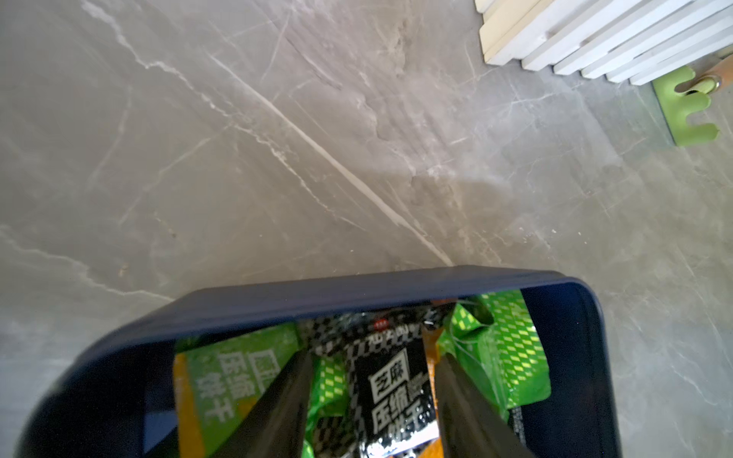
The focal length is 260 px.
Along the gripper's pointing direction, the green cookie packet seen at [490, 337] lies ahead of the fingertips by 1.6 cm.
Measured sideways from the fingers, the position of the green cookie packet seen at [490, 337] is 5.3 cm to the right.
